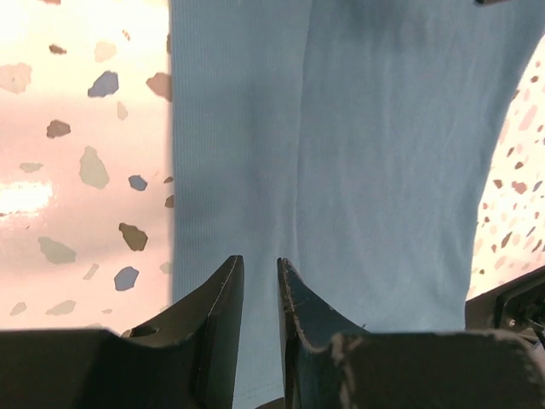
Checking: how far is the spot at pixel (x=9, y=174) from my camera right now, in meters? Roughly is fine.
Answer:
About 0.15 m.
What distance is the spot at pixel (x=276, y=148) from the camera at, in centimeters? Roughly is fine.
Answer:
Roughly 20 cm from the viewpoint.
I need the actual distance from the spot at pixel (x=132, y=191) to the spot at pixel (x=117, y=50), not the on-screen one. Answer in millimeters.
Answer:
They're about 68 mm apart.
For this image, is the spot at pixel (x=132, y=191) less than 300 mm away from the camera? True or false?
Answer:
true
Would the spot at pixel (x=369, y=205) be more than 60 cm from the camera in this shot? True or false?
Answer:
false
